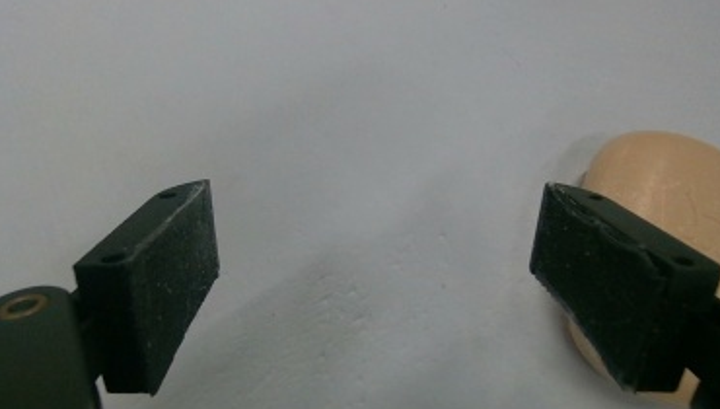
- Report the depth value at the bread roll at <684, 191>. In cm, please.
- Approx. 13.7 centimetres.
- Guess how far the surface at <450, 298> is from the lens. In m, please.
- Approx. 0.140 metres.
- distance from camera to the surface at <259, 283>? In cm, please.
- Approx. 13.7 centimetres.
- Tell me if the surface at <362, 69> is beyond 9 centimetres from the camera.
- Yes.
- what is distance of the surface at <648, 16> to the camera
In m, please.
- Approx. 0.213 metres.
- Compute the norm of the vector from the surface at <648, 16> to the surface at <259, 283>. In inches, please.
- Approx. 8.8 inches.
